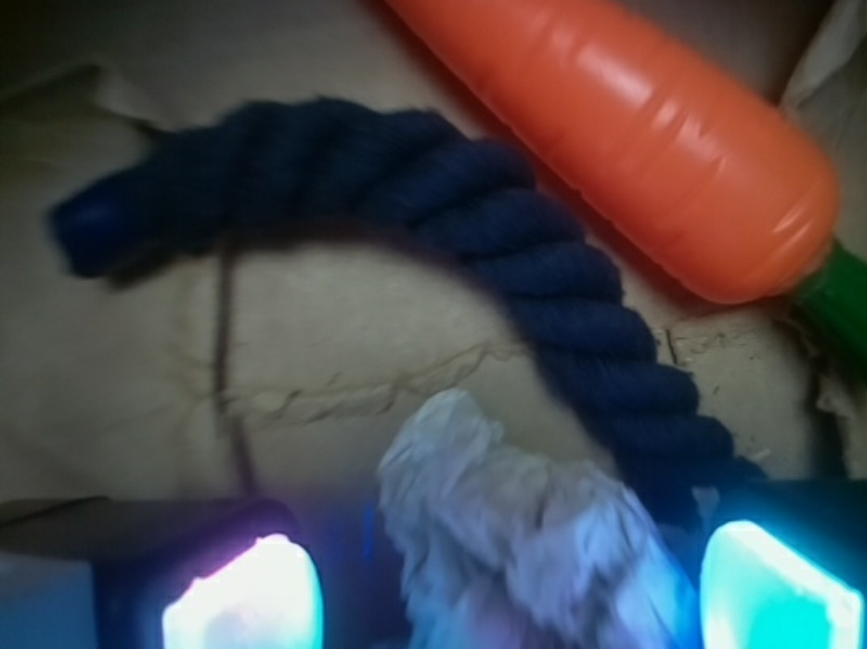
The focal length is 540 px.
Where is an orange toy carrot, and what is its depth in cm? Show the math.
Location: (669, 147)
Edge pixels: (607, 217), (728, 76)
Apparent size = √((728 - 607)² + (217 - 76)²) = 186 px
True size ≈ 2.7 cm
Distance from the camera = focal length · true size / apparent size = 540 · 2.7 / 186 = 7.8 cm
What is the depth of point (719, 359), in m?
0.098
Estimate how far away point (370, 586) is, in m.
0.087
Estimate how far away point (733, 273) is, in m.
0.078
